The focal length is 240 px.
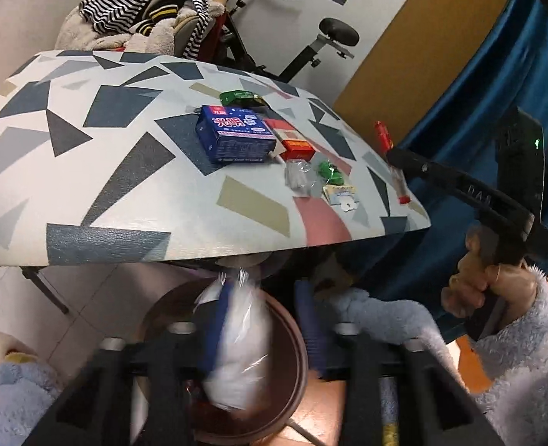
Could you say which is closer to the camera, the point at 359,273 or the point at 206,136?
the point at 206,136

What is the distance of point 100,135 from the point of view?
0.708 feet

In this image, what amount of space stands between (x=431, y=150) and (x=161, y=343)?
92.1cm

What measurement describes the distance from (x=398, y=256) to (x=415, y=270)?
0.254 ft

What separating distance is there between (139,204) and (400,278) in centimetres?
62.5

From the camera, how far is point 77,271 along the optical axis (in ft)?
1.648

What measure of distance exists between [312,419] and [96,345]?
673mm

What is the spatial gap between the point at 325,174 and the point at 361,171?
0.533ft

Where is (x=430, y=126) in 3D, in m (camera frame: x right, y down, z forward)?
(0.566, -0.342, 0.660)

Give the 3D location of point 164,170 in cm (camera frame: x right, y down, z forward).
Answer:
(-11.9, -5.8, 23.3)

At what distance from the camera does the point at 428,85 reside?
597mm

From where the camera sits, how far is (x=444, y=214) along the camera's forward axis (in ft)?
1.620

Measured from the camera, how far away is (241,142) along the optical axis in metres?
0.275

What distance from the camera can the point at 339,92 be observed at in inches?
48.43

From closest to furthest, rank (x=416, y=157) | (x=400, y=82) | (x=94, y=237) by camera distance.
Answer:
1. (x=94, y=237)
2. (x=416, y=157)
3. (x=400, y=82)

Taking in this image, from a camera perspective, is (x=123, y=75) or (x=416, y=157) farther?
(x=123, y=75)

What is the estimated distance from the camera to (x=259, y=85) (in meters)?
0.566

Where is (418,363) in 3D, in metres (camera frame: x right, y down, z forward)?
(0.055, 0.052, 0.065)

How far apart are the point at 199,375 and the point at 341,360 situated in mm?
52

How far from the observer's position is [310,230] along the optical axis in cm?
28.6

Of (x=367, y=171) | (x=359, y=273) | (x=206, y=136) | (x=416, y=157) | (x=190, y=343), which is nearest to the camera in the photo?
(x=190, y=343)

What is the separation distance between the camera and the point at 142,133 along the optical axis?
25.1cm

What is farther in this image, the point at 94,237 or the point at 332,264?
the point at 332,264
